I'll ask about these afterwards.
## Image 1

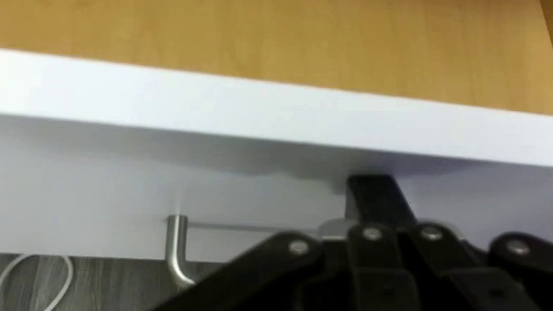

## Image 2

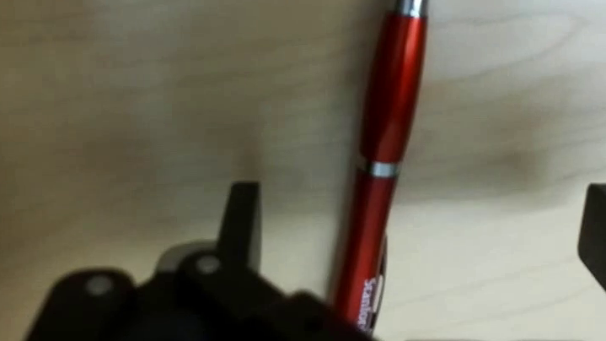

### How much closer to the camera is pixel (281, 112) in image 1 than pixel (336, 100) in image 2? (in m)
0.021

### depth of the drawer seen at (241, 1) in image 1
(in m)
0.283

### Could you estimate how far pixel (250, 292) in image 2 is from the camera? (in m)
0.107

